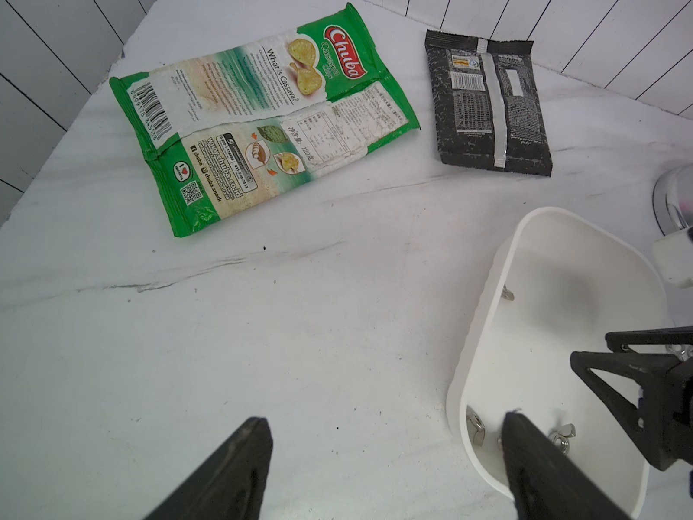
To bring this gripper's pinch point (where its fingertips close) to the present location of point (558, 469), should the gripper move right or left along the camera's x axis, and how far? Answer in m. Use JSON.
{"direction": "right", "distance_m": 0.041}

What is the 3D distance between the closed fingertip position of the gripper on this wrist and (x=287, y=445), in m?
0.201

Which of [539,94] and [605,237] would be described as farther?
[539,94]

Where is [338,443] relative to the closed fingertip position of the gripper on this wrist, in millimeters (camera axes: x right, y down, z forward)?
(-14, 103, 167)

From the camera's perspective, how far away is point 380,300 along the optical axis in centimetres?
29.9

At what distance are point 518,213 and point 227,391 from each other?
36.0 centimetres

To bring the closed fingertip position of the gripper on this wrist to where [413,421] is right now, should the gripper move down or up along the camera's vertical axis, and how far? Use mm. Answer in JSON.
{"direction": "down", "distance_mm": 93}

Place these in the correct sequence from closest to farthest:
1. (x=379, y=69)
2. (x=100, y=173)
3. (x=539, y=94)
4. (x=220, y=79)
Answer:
(x=100, y=173)
(x=220, y=79)
(x=379, y=69)
(x=539, y=94)

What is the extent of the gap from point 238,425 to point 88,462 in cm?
11.1

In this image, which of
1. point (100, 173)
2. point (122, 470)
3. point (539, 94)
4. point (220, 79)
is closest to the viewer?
point (122, 470)

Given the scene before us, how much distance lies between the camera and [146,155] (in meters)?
0.301

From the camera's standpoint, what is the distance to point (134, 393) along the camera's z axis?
0.263 metres

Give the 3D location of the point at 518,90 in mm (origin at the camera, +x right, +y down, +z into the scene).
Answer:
(227, -208, 362)

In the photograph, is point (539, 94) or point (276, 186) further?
point (539, 94)

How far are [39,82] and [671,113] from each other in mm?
816

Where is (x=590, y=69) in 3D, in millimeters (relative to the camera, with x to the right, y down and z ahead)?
(356, -261, 394)

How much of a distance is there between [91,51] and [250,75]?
181mm

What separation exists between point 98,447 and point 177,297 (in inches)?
4.73

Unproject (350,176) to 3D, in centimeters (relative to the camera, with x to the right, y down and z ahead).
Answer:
(0.6, -8.9, 33.3)

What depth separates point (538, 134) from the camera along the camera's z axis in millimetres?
353

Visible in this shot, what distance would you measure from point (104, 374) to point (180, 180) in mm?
171

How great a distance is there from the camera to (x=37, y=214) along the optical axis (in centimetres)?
29.6

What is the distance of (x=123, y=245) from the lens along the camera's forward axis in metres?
0.294

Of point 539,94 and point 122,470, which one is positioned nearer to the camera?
point 122,470

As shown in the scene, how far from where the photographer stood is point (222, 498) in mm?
73

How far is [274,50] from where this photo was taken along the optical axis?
13.75 inches

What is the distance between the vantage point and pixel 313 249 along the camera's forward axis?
30.8 cm
